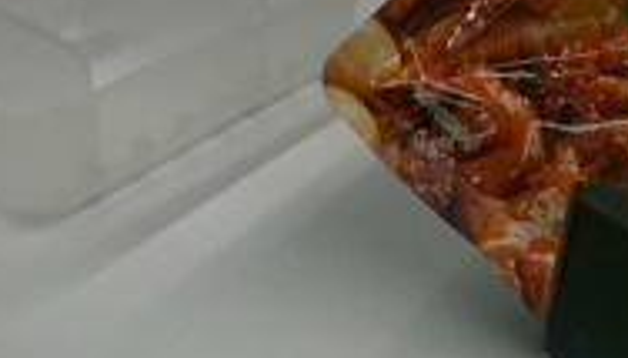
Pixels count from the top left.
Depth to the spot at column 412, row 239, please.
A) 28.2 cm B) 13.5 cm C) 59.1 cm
A
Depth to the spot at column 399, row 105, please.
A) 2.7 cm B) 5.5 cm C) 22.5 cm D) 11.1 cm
C
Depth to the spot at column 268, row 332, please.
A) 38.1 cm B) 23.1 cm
B
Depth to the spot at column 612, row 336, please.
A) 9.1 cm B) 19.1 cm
A
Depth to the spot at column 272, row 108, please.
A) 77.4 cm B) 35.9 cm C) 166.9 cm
B
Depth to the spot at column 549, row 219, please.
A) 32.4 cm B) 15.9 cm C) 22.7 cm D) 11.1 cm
C
